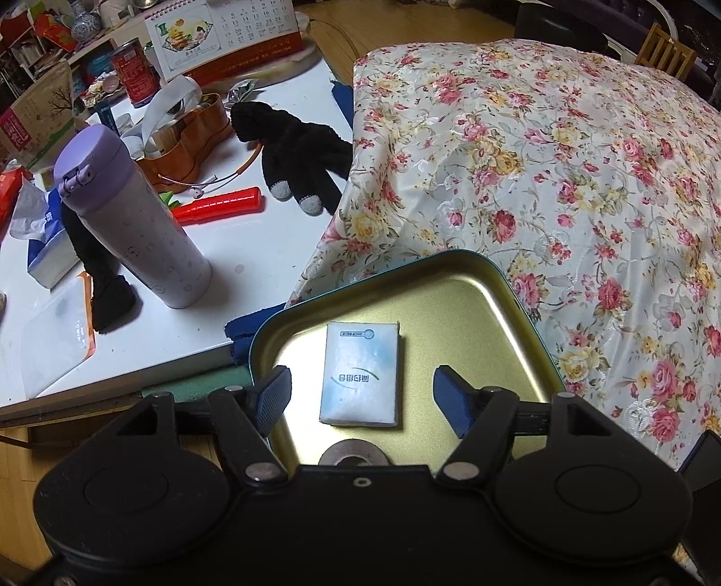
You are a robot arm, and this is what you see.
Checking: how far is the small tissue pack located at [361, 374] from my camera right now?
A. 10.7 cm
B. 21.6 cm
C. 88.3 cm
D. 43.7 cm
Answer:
B. 21.6 cm
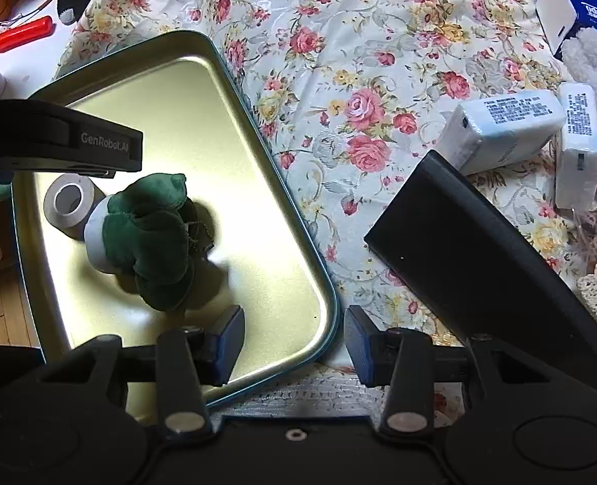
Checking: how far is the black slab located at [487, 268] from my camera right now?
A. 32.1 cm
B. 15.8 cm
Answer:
B. 15.8 cm
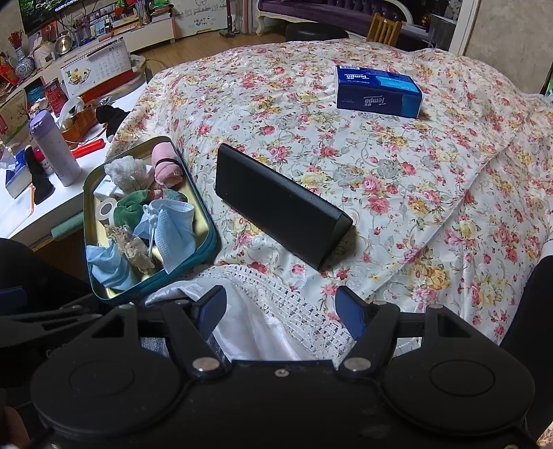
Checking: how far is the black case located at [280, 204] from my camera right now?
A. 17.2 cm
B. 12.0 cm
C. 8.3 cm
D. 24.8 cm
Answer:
D. 24.8 cm
